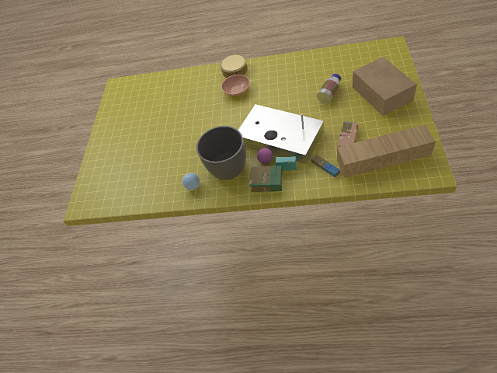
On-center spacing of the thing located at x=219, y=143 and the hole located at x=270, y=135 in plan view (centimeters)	13.9 cm
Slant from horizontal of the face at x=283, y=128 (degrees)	0°
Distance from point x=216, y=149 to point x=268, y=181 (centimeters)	19.4 cm
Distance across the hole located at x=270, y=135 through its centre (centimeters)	3.7 cm
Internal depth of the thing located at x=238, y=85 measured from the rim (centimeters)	2.4 cm
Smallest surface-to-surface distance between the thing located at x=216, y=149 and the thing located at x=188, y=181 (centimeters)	3.0 cm
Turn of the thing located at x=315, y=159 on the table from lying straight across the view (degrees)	47°
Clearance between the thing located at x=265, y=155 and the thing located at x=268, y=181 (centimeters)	1.9 cm
